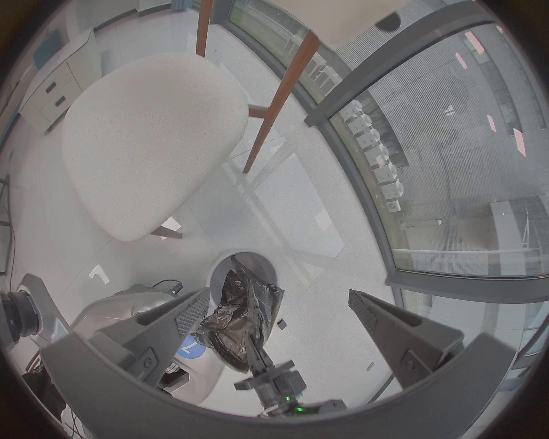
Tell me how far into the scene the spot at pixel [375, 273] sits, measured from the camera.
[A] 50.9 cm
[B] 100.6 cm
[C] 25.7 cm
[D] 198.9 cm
B
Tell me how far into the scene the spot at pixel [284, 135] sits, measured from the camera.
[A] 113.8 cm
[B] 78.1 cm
B
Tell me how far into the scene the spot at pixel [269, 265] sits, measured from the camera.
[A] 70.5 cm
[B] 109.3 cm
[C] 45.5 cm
C
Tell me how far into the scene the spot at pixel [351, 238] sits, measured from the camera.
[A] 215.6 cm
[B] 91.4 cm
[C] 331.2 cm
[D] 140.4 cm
B
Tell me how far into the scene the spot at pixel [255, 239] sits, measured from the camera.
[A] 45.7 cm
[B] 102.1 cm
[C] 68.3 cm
C
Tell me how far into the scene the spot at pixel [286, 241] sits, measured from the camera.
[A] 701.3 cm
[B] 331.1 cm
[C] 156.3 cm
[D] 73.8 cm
D
